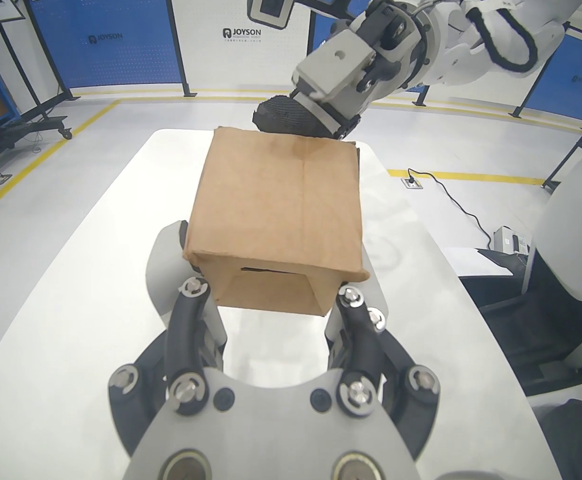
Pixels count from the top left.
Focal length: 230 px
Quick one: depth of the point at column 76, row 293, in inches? 10 in.
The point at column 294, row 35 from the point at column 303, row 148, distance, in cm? 307 cm.
